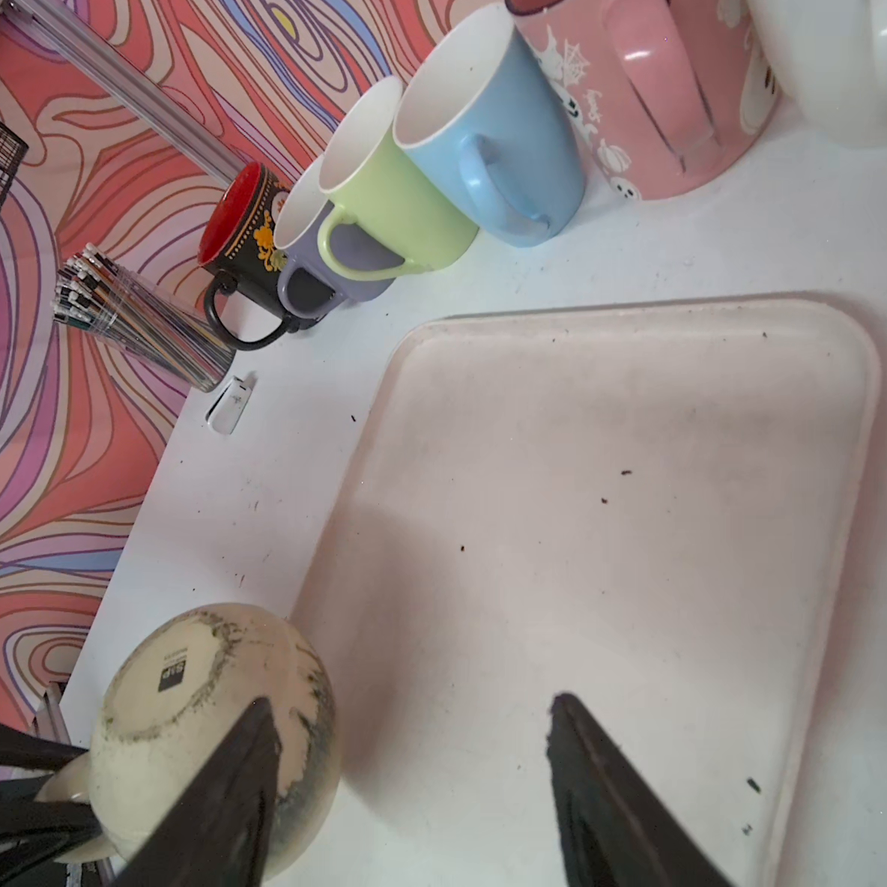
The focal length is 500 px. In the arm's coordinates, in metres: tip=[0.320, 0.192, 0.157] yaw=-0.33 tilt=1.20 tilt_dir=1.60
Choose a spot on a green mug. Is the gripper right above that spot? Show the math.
Green mug: pixel (384, 198)
Going straight down, the gripper lands at: (658, 756)
Gap right in the picture: about -0.062 m
Gap up in the picture: about 0.293 m
Picture right, in the arm's axes = (cos(yaw), sin(yaw)) = (cos(-0.33), sin(-0.33)) = (0.946, -0.324)
Picture up, in the arm's axes = (-sin(yaw), cos(yaw)) = (0.324, 0.946)
Move = gap right * picture right + gap up * picture up = -0.062 * (0.946, -0.324) + 0.293 * (0.324, 0.946) = (0.036, 0.297) m
New position = tip + move = (0.320, 0.192) + (0.036, 0.297) = (0.356, 0.489) m
Length of the move = sqrt(0.036^2 + 0.297^2) = 0.299 m
Lined up (within 0.02 m)? 0.299 >= 0.02, so no
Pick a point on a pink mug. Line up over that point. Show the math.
Pink mug: pixel (654, 64)
Going straight down, the gripper lands at: (658, 756)
Gap right in the picture: about 0.087 m
Gap up in the picture: about 0.186 m
Picture right, in the arm's axes = (cos(yaw), sin(yaw)) = (cos(-0.33), sin(-0.33)) = (0.946, -0.324)
Picture up, in the arm's axes = (-sin(yaw), cos(yaw)) = (0.324, 0.946)
Move = gap right * picture right + gap up * picture up = 0.087 * (0.946, -0.324) + 0.186 * (0.324, 0.946) = (0.143, 0.148) m
New position = tip + move = (0.320, 0.192) + (0.143, 0.148) = (0.463, 0.340) m
Length of the move = sqrt(0.143^2 + 0.148^2) = 0.206 m
Lined up already (within 0.02 m)? 0.206 >= 0.02, so no
